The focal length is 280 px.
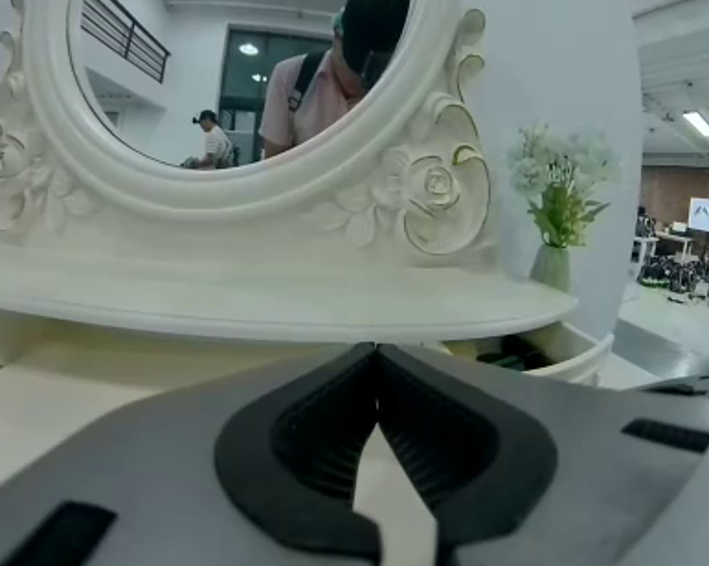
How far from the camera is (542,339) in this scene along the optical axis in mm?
247

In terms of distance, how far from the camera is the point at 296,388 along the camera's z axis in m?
0.082

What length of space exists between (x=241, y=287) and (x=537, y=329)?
28.3 centimetres

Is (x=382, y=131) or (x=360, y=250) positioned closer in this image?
(x=382, y=131)

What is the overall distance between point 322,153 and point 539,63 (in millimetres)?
380

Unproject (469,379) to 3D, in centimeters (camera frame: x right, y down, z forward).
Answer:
(3.4, 3.1, 8.2)

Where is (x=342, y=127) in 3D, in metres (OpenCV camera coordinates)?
(-0.013, -0.147, 0.234)

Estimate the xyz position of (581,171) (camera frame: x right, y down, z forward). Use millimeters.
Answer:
(225, -98, 206)

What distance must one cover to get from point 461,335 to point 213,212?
24.0 cm

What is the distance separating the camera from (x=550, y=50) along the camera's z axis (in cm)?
27.6

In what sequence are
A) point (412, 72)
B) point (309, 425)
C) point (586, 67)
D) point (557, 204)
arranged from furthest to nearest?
point (586, 67), point (557, 204), point (412, 72), point (309, 425)

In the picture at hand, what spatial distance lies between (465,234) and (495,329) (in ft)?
0.500

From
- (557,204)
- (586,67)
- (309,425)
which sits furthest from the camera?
(586,67)

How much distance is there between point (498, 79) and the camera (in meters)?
0.277

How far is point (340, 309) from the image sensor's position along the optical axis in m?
0.213

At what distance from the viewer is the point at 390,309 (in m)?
0.216

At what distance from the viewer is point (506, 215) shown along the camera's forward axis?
14.38 inches

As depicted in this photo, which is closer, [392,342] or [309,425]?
[309,425]

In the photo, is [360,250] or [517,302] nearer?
[517,302]

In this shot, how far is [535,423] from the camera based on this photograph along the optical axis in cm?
5.7

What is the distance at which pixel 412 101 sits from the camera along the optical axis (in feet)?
0.775

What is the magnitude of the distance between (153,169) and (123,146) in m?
0.055

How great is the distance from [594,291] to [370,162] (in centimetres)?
58.7
